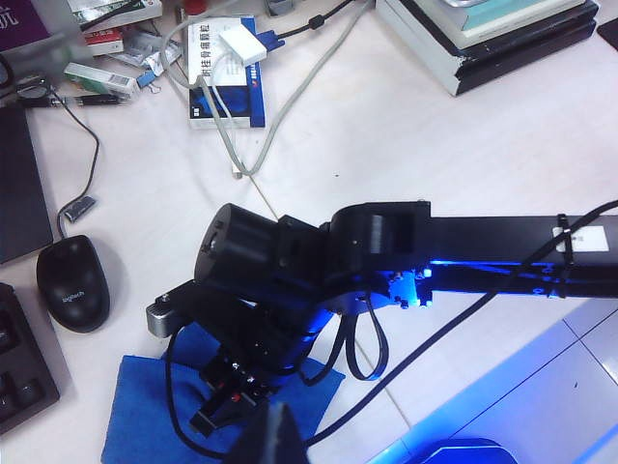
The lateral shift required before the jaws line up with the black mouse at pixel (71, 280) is 245 millimeters to the left.
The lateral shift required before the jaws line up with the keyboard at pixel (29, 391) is 260 millimeters to the left.
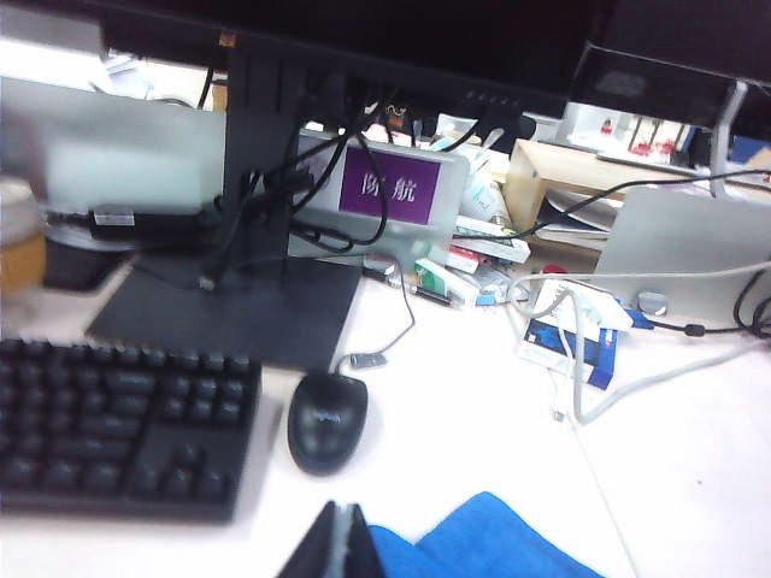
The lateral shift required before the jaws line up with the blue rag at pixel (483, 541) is 67 millimeters to the right.
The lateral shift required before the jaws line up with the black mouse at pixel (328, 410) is 46 millimeters to the left.
